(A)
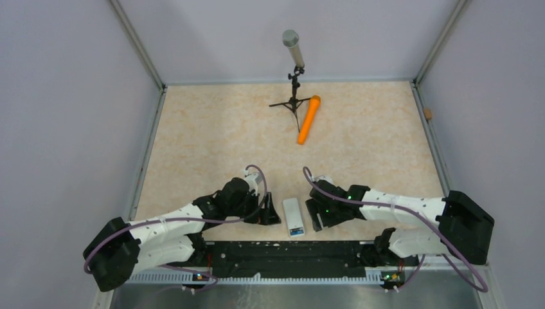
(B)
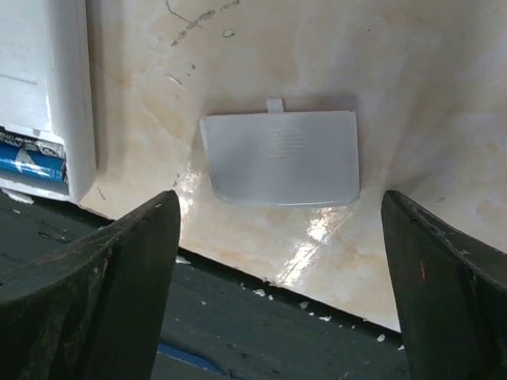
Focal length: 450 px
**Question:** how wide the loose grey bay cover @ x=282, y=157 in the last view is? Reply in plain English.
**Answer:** 51 mm or so.

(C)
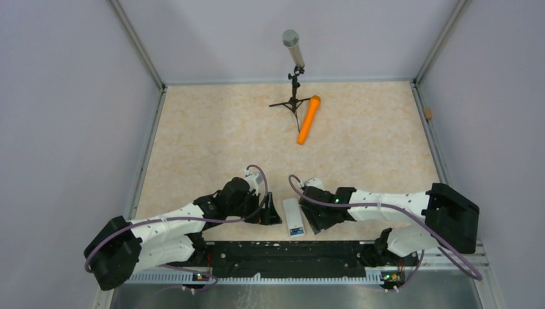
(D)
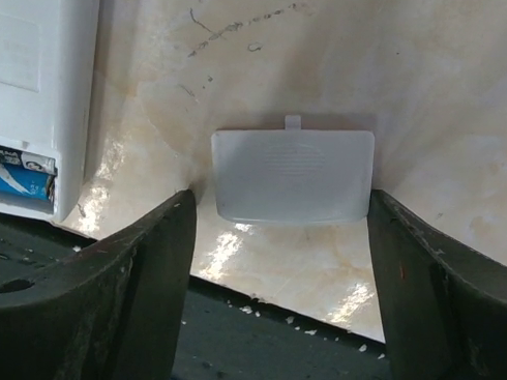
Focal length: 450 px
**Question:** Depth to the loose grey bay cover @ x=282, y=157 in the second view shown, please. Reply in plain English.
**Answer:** 148 mm from the camera.

